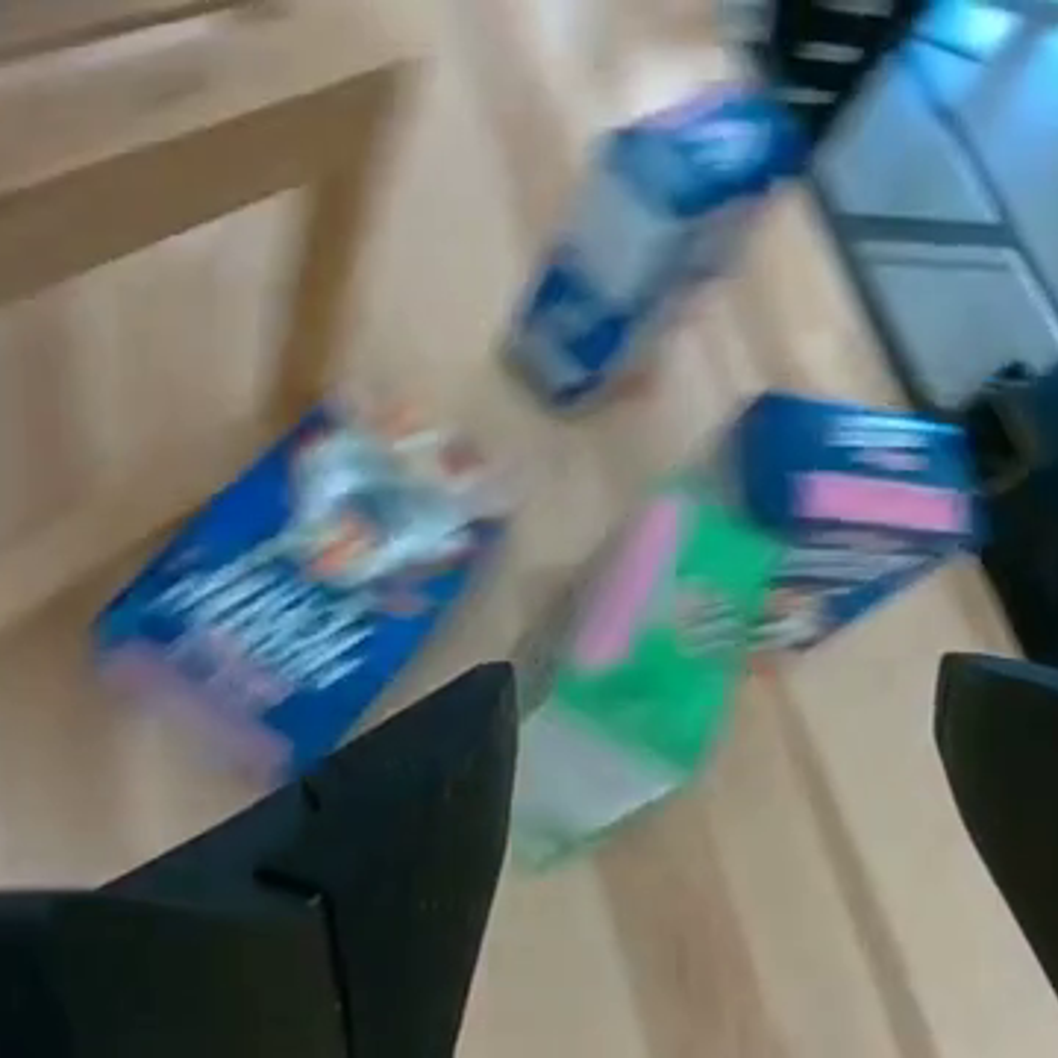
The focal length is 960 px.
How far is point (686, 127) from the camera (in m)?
0.314
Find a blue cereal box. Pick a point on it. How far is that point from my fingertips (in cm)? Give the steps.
Where the fingertips would meet: at (725, 705), depth ~ 11.0 cm
Blue cereal box: at (692, 166), depth ~ 30.9 cm
Ahead = object depth - fingertip depth = 30.9 - 11.0 = 19.9 cm
Right of the fingertips ~ 0.8 cm
Down from the fingertips ~ -14.0 cm
Total distance = sqrt(ahead**2 + right**2 + down**2) = sqrt(19.9**2 + 0.8**2 + (-14.0)**2) = 24.3 cm
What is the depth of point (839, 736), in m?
0.380
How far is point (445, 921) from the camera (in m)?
0.080
